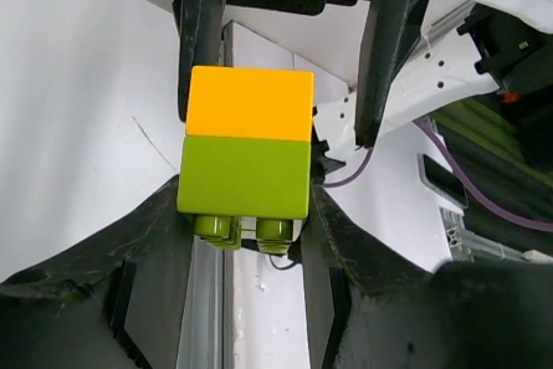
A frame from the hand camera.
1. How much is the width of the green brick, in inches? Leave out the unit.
0.7
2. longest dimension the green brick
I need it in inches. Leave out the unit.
1.2
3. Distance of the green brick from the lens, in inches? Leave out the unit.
4.7
